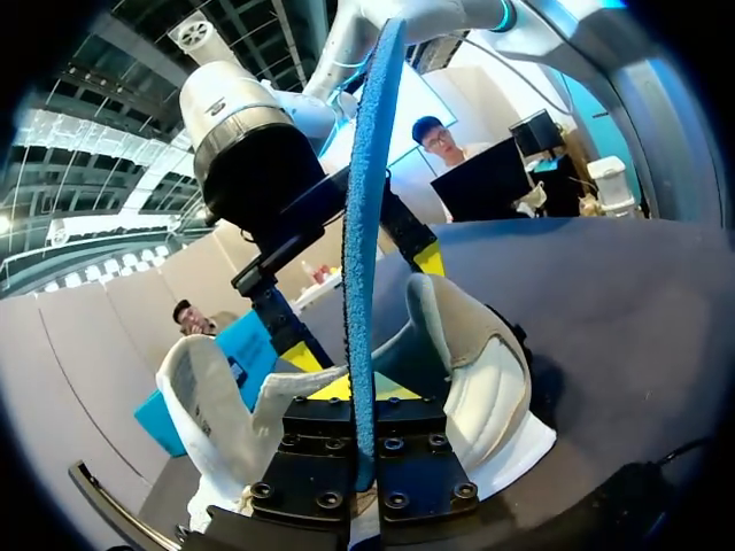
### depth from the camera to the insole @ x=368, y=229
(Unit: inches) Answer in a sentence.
Its depth is about 2.4 inches.

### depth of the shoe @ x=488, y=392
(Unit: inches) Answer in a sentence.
Its depth is about 3.3 inches.

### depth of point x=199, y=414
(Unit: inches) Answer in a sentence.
Its depth is about 3.4 inches.

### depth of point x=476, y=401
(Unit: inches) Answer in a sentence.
Its depth is about 3.3 inches.

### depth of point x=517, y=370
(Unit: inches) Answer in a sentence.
Its depth is about 3.5 inches.

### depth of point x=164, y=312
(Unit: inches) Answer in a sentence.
Its depth is about 66.4 inches.

